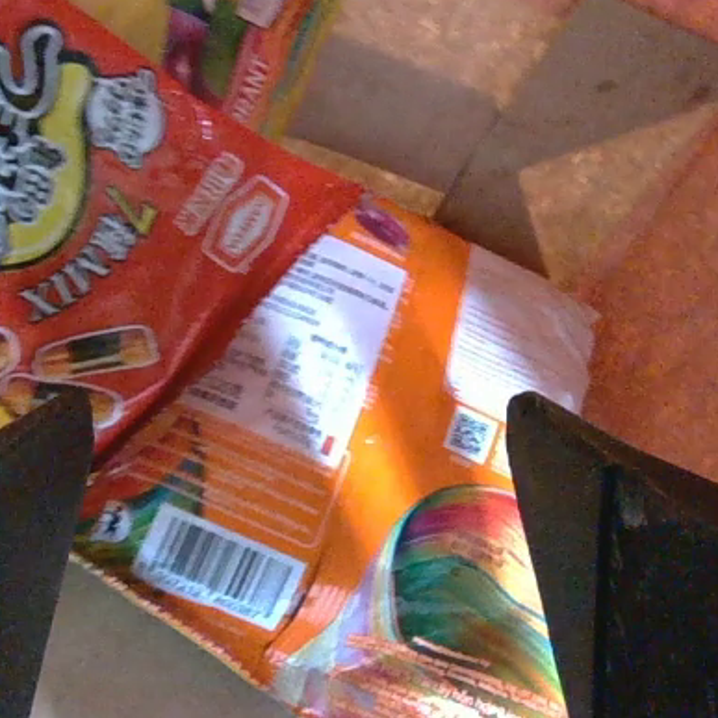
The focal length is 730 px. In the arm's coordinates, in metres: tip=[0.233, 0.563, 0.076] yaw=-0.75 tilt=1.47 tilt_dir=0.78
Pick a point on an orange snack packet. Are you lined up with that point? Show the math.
Orange snack packet: pixel (314, 512)
Going straight down, the gripper lands at: (262, 445)
Offset right in the picture ~ 0.014 m
Offset up in the picture ~ -0.013 m
Picture right, in the arm's axes = (cos(yaw), sin(yaw)) = (cos(-0.75), sin(-0.75)) = (0.732, -0.682)
Picture up, in the arm's axes = (-sin(yaw), cos(yaw)) = (0.682, 0.732)
Move = offset right * picture right + offset up * picture up = 0.014 * (0.732, -0.682) + (-0.013) * (0.682, 0.732) = (0.001, -0.019) m
Target = tip + move = (0.233, 0.563) + (0.001, -0.019) = (0.234, 0.544) m
Length of the move = sqrt(0.001**2 + (-0.019)**2) = 0.019 m
Lined up (within 0.02 m)? 0.019 < 0.02, so yes
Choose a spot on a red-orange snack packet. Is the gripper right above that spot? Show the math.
Red-orange snack packet: pixel (71, 223)
Going straight down, the gripper lands at: (262, 445)
Offset right in the picture ~ -0.052 m
Offset up in the picture ~ 0.039 m
Picture right, in the arm's axes = (cos(yaw), sin(yaw)) = (cos(-0.75), sin(-0.75)) = (0.732, -0.682)
Picture up, in the arm's axes = (-sin(yaw), cos(yaw)) = (0.682, 0.732)
Move = offset right * picture right + offset up * picture up = -0.052 * (0.732, -0.682) + 0.039 * (0.682, 0.732) = (-0.011, 0.064) m
Target = tip + move = (0.233, 0.563) + (-0.011, 0.064) = (0.222, 0.627) m
Length of the move = sqrt((-0.011)**2 + 0.064**2) = 0.065 m
Lined up (within 0.02 m)? 0.065 >= 0.02, so no
